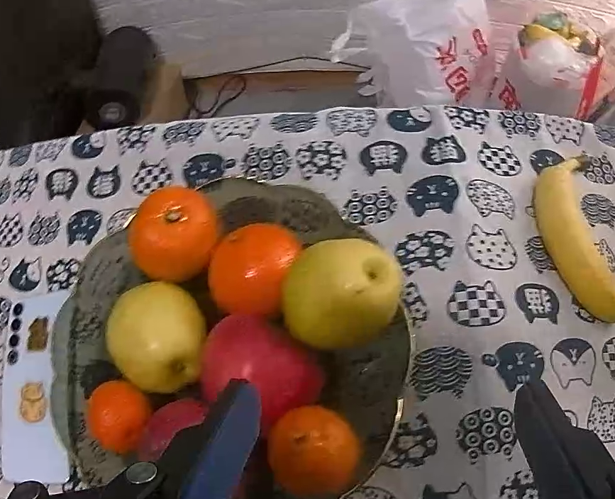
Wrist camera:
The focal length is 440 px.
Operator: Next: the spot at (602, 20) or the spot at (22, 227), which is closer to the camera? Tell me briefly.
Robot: The spot at (22, 227) is nearer the lens.
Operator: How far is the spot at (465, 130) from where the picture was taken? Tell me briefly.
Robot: Roughly 13.7 inches.
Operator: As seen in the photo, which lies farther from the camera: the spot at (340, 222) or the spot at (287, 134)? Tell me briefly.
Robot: It would be the spot at (287, 134).
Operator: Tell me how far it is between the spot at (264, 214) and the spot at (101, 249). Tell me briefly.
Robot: Just about 5.0 inches.
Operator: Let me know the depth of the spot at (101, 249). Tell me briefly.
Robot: Its depth is about 12.0 inches.
